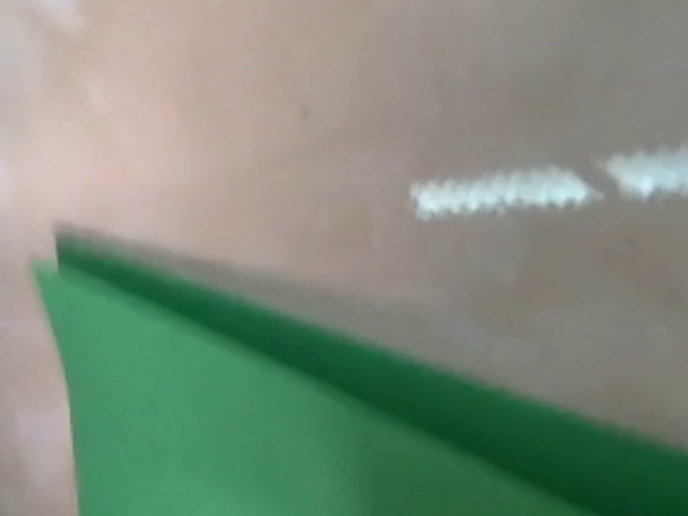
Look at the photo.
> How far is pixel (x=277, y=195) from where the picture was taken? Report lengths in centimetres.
About 9.2 centimetres.
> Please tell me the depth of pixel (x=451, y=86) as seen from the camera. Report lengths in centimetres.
About 7.7 centimetres.
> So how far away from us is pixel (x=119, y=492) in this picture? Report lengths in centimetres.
About 11.9 centimetres.
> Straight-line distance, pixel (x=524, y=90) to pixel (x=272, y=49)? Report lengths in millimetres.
About 26 millimetres.
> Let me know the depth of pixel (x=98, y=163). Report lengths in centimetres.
About 10.9 centimetres.
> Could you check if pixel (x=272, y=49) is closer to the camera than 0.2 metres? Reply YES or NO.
YES.
